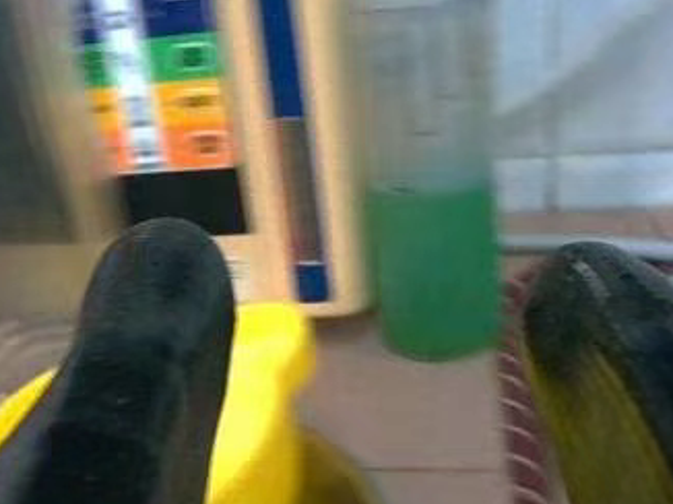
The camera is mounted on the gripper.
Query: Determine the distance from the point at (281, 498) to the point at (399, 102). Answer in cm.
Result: 16.9 cm
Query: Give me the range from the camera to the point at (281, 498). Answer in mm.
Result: 238 mm
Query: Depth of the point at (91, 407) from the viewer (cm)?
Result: 6.7 cm
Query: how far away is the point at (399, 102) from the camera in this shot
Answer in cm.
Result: 33.6 cm
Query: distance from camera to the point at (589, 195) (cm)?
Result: 52.9 cm
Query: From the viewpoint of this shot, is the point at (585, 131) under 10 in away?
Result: no
